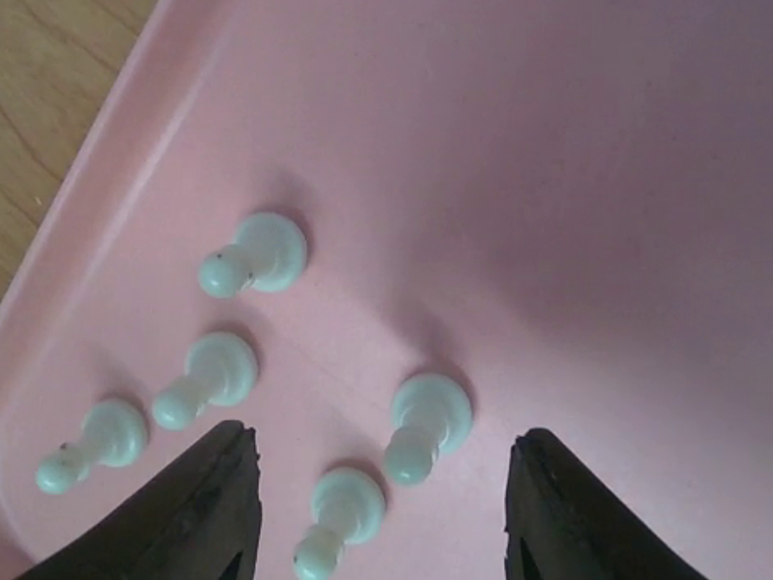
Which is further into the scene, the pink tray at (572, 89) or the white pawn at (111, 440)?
the white pawn

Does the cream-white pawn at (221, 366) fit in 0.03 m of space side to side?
yep

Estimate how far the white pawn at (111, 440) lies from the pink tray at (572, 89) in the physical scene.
0.12 m

